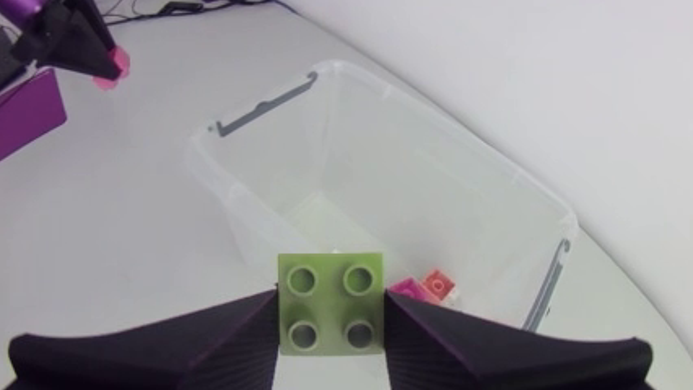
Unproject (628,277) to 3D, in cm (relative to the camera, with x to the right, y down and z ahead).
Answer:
(47.3, 13.4, 47.5)

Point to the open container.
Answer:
[257, 200]

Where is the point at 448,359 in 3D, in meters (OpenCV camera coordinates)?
(0.016, 0.026, 0.052)

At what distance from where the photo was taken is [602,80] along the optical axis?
15.75 inches

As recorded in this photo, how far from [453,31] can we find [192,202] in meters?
0.48

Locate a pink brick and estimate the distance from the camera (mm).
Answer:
(436, 285), 387 mm

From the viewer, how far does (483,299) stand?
0.37 metres

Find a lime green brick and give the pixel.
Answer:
(331, 306)

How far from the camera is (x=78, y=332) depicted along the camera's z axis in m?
0.30

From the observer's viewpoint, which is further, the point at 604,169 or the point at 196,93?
the point at 196,93

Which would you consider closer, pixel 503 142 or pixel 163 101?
pixel 163 101

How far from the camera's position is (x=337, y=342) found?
0.328 ft

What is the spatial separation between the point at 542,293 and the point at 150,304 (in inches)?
14.60

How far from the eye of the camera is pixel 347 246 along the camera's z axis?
0.43m

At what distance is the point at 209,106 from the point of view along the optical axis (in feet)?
1.82

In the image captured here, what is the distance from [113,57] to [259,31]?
1.723 feet

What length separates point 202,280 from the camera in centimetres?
37.3

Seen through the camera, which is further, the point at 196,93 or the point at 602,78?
the point at 196,93

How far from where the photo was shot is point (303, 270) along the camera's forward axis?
10.3 cm

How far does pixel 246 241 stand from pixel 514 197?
251 millimetres
